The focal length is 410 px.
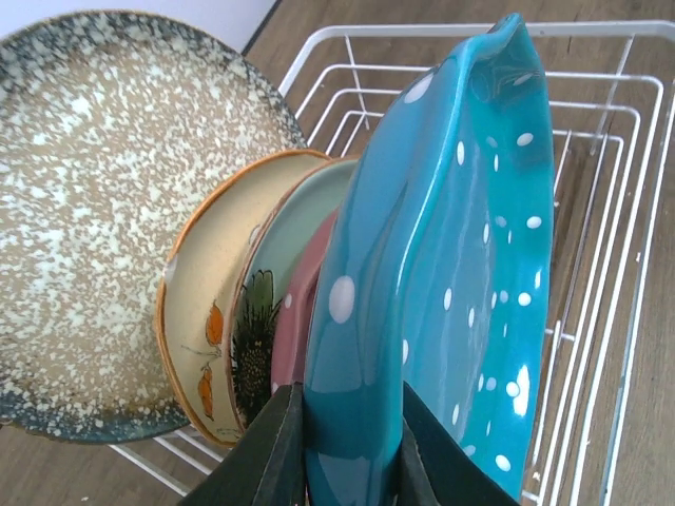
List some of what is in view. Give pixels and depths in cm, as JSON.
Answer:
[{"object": "dish rack", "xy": [622, 211], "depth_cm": 34.5}, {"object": "large grey speckled plate", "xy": [95, 211], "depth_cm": 24.1}, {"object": "blue white-dotted plate", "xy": [454, 274], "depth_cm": 16.5}]

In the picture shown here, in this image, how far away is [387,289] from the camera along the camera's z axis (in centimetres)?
7.1

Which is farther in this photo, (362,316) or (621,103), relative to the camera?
(621,103)

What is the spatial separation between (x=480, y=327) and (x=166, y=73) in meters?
0.241

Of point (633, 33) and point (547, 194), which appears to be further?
point (633, 33)

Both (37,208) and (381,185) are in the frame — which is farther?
(37,208)

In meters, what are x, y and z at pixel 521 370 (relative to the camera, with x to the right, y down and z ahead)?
(0.091, 0.058, 0.209)

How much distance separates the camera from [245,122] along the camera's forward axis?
12.43 inches

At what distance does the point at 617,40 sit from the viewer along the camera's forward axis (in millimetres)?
433

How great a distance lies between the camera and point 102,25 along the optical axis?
0.218 m

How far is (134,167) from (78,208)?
4.2 centimetres

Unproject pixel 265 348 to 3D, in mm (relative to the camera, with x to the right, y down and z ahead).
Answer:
(-41, 49, 220)

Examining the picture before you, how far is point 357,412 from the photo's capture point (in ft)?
0.242

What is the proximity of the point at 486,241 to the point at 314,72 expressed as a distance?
46.4 cm

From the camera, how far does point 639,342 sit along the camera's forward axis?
0.297 m

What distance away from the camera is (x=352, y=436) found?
0.075m

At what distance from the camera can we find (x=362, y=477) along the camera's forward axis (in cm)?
7.4

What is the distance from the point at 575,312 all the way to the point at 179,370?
0.942ft
